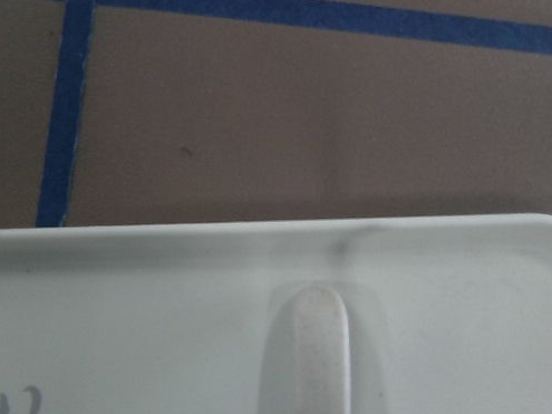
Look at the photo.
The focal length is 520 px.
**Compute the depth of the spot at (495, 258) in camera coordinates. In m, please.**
Roughly 0.165 metres

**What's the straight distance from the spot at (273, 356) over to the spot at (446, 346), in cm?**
Roughly 5.5 centimetres

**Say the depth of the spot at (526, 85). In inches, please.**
Roughly 6.8 inches

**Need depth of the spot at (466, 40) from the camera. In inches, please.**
Roughly 6.9 inches

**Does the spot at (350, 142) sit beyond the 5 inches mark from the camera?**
Yes

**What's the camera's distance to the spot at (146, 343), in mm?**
Roughly 162 millimetres

